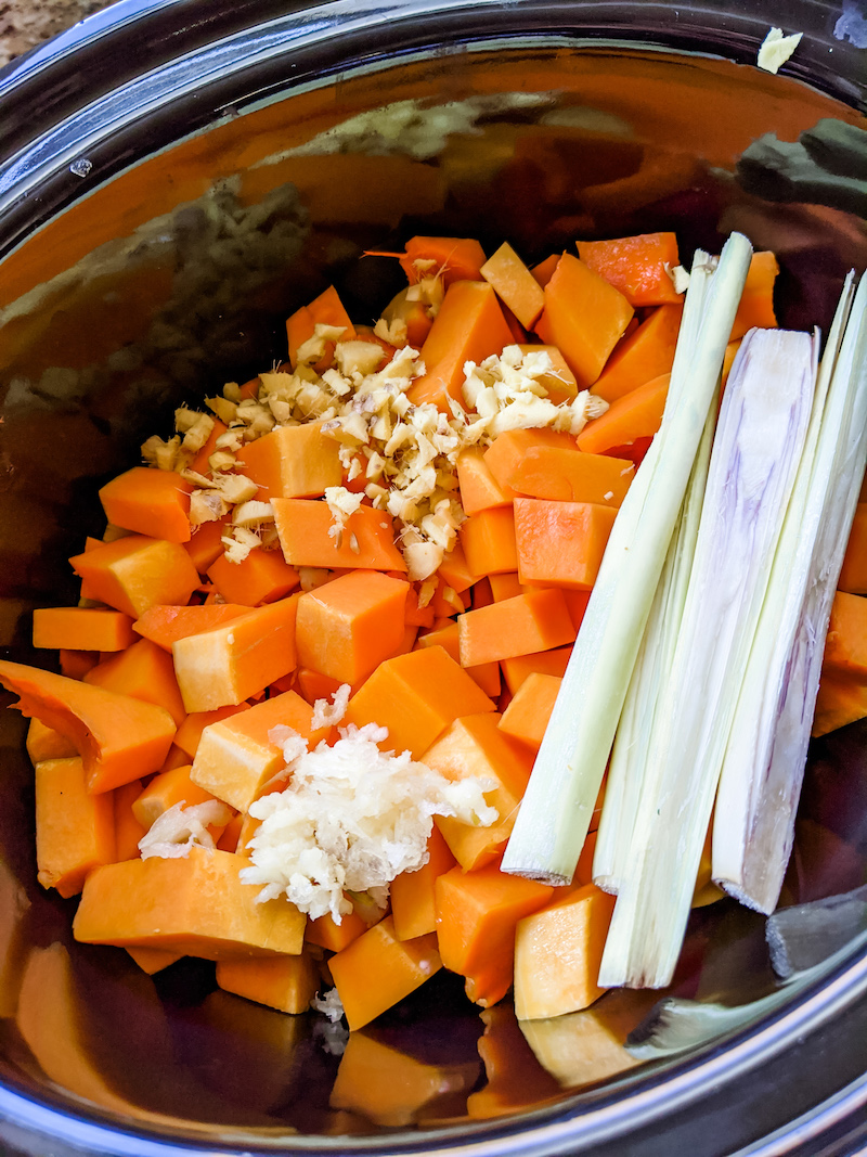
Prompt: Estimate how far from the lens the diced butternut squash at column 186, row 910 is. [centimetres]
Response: 21

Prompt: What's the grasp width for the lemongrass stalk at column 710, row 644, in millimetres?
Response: 16

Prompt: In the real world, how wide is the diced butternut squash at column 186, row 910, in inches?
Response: 1

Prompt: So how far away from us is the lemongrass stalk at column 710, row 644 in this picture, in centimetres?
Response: 22

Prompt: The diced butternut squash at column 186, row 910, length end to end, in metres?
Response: 0.05

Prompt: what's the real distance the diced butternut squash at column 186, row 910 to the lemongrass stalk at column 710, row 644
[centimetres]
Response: 13

